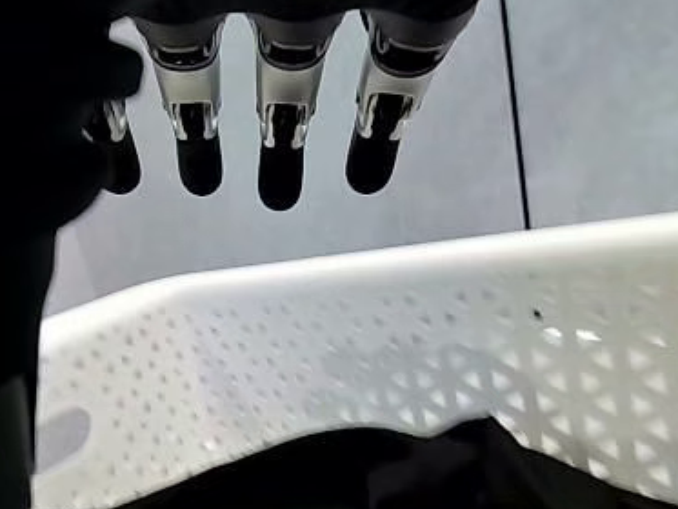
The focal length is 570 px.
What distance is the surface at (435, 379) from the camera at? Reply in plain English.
The surface at (435, 379) sits 0.270 m from the camera.
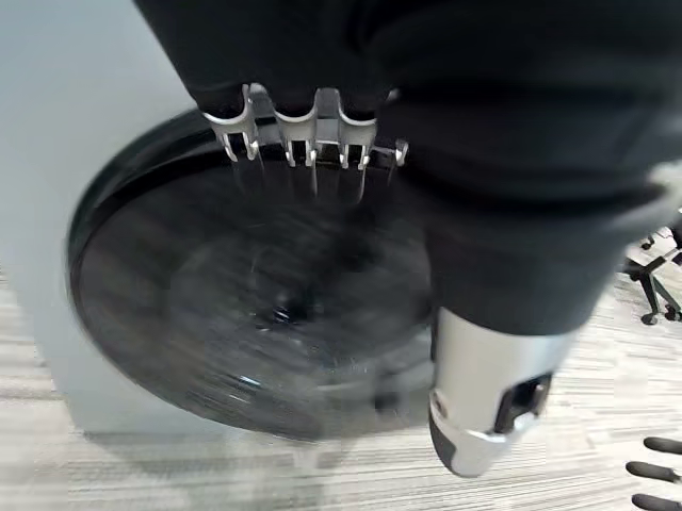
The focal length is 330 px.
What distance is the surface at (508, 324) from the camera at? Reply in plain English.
The surface at (508, 324) sits 0.079 m from the camera.
